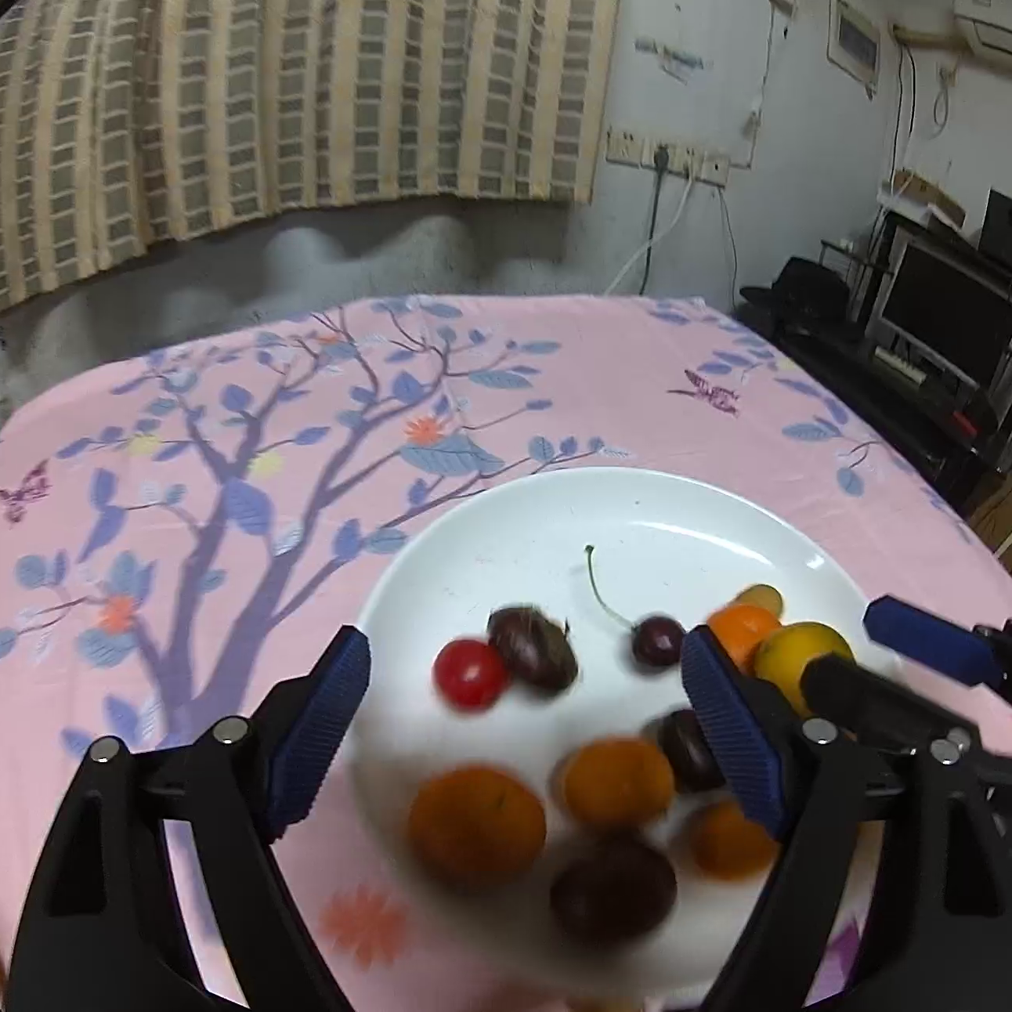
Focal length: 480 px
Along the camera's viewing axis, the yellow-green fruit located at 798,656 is 0.151 metres out.
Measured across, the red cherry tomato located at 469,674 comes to 0.028 metres.
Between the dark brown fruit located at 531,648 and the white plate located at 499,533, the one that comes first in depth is the dark brown fruit.
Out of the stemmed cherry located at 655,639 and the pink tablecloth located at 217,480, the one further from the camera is the pink tablecloth.
